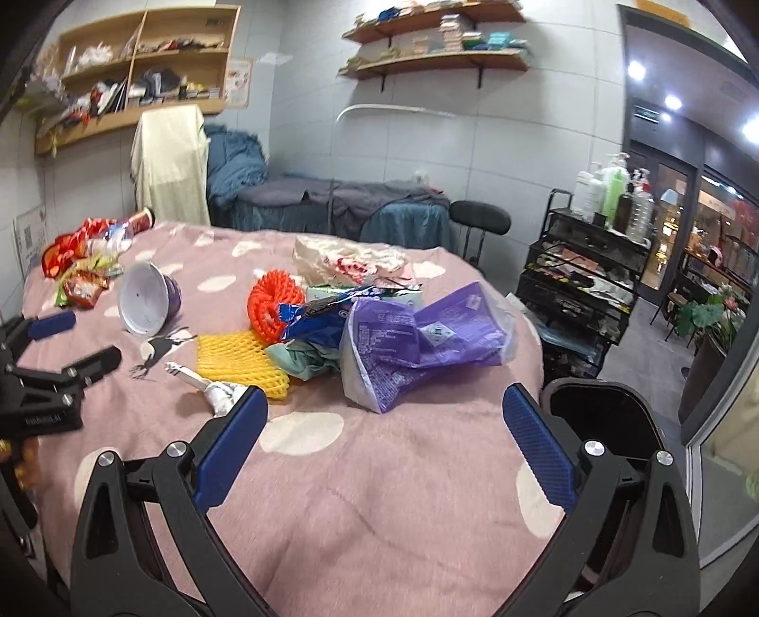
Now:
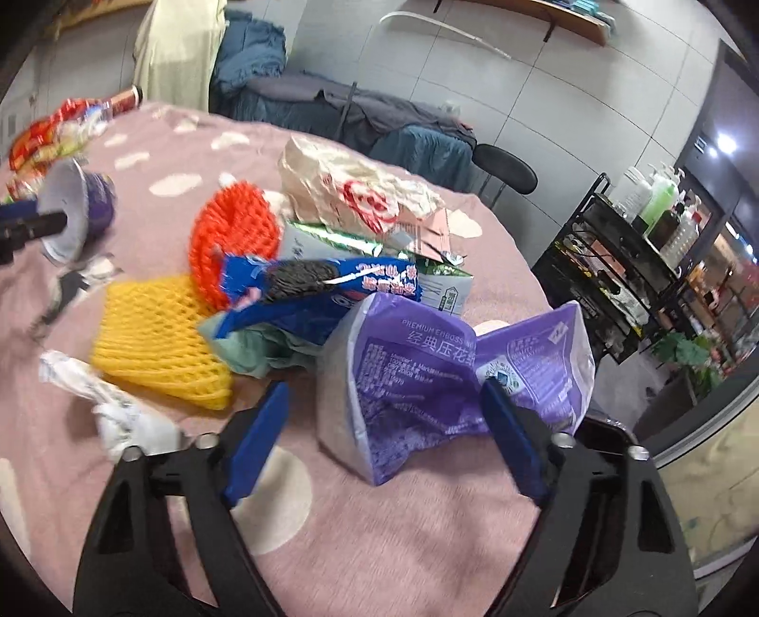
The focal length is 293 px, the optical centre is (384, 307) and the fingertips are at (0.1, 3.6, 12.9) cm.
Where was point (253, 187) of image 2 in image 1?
[282, 272]
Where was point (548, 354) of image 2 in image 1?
[474, 317]
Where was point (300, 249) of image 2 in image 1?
[318, 297]
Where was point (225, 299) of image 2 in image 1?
[279, 332]
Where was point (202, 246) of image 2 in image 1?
[258, 309]
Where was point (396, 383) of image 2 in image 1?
[377, 342]
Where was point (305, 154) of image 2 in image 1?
[309, 247]
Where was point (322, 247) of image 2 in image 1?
[330, 294]
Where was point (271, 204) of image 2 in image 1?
[295, 281]
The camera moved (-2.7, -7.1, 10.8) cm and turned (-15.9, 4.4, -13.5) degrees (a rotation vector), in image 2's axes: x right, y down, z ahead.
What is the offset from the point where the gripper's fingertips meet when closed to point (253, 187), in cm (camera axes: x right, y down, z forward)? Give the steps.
In image 1: (282, 272)
Lens distortion: too large to triangulate
Depth by eye ≈ 18.2 cm
Right of the camera ≈ -9.4 cm
Down from the camera ≈ -8.5 cm
Offset = (right, down, depth) - fingertips = (-9.4, -8.5, 18.2) - (0.1, 3.6, 12.9) = (-9.5, -12.1, 5.3) cm
Between the fingers? no
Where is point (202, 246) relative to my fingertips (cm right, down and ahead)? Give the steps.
In image 1: (258, 309)
Lens distortion: too large to triangulate
Depth by eye ≈ 16.1 cm
Right of the camera ≈ -11.8 cm
Down from the camera ≈ -4.0 cm
Offset = (right, down, depth) - fingertips = (-11.8, -4.0, 16.1) - (0.1, 3.6, 12.9) = (-11.9, -7.6, 3.2) cm
Between the fingers? no
